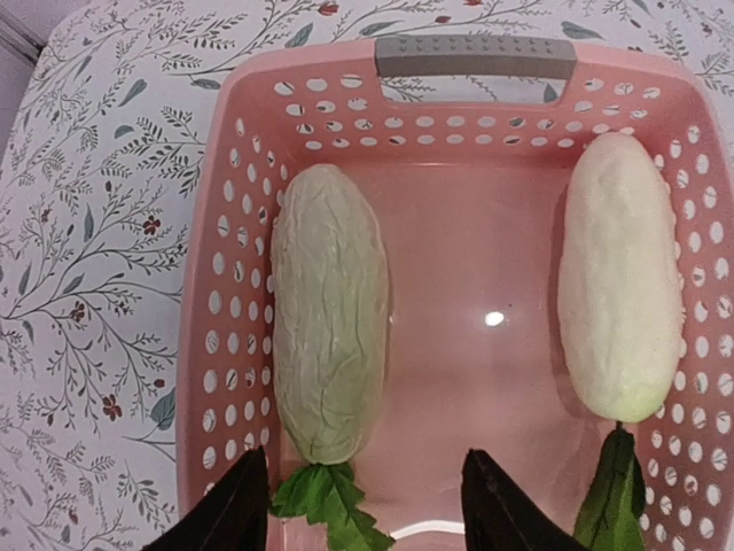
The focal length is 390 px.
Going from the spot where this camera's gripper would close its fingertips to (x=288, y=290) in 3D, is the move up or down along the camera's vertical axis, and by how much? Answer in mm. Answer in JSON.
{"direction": "up", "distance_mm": 44}

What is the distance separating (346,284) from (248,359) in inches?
2.18

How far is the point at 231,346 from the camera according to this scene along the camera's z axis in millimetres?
151

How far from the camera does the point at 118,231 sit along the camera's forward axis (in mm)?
239

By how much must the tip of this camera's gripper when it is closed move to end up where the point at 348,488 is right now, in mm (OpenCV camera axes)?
(-7, 46, 63)

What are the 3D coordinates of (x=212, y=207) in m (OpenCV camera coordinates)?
(-0.057, -0.024, 0.138)

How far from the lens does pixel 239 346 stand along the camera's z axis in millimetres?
155

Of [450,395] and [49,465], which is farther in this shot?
[49,465]

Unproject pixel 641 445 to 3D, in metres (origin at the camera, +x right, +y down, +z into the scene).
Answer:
(0.141, 0.089, 0.151)

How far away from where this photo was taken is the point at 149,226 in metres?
0.234

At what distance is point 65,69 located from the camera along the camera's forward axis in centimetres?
30.3

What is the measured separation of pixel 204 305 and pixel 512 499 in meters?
0.115

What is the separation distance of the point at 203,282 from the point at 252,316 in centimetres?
3.9

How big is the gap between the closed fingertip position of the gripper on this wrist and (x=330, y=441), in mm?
54

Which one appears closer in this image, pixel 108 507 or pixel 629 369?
pixel 629 369

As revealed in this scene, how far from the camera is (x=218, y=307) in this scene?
0.142 meters

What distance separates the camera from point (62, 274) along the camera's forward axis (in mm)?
243

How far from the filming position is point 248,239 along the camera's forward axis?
0.538 feet

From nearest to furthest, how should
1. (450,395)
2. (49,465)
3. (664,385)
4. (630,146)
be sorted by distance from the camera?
(664,385)
(630,146)
(450,395)
(49,465)

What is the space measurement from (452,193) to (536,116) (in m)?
0.061

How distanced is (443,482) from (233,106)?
199 mm

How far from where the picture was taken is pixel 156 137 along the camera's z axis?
0.249 metres

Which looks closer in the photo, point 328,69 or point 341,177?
point 328,69

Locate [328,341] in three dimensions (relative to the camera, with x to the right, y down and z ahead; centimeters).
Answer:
(-1.3, 2.7, 14.8)

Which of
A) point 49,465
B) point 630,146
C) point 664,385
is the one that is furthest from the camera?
point 49,465

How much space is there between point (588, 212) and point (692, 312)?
0.216ft

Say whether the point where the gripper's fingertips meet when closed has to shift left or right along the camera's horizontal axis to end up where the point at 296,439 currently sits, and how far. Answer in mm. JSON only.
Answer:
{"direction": "left", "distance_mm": 28}
